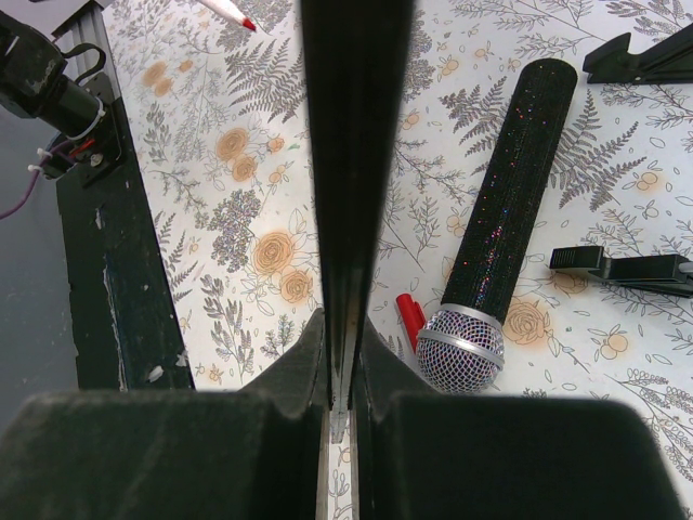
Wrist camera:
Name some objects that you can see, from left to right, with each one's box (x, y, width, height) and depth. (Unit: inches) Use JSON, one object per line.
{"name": "red pen", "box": [395, 294, 31, 59], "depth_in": 11.3}
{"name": "black glittery microphone", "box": [417, 58, 160, 335], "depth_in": 9.0}

